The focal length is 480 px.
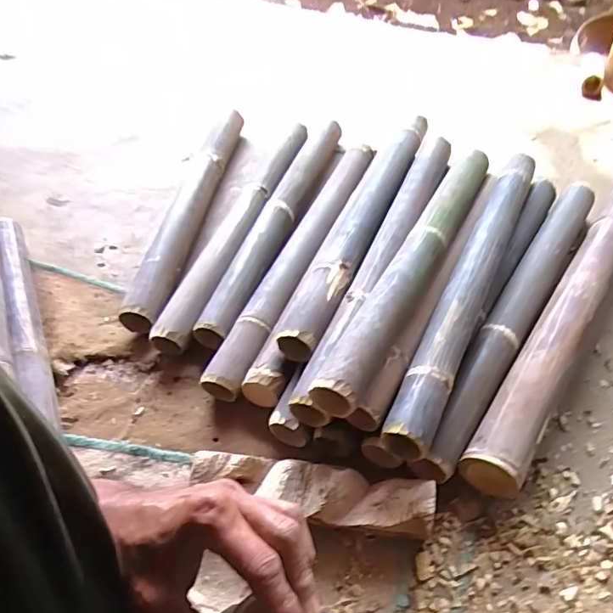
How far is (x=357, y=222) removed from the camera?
0.812 m

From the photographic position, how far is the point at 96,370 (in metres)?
0.780

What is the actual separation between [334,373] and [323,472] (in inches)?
5.33

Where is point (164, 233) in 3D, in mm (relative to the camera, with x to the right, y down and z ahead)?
(-254, -124, 915)

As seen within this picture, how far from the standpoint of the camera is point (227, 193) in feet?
3.537

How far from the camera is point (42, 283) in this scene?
92.4cm

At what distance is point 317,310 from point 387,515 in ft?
0.969

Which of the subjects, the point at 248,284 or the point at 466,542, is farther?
the point at 248,284

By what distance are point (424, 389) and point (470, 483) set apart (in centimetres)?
14.8

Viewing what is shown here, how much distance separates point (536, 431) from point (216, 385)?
43.3cm

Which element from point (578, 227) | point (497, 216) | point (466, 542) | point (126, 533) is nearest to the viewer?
point (126, 533)

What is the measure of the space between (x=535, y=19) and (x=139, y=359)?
7.529 ft

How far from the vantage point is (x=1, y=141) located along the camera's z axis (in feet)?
4.153

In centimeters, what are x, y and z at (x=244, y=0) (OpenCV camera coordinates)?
(-24.9, -124.8, 222.7)

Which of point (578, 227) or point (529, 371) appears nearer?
point (529, 371)

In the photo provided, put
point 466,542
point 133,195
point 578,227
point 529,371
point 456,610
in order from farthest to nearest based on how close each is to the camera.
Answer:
1. point 133,195
2. point 578,227
3. point 529,371
4. point 466,542
5. point 456,610

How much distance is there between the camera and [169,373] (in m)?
0.765

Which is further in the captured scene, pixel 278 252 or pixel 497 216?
pixel 278 252

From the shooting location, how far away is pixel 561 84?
4.659 feet

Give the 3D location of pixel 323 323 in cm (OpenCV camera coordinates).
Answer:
(2.5, 2.8, 68.6)

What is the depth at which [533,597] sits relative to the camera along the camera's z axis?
495 mm

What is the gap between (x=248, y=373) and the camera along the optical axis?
68.2 cm

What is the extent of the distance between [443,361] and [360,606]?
308 mm
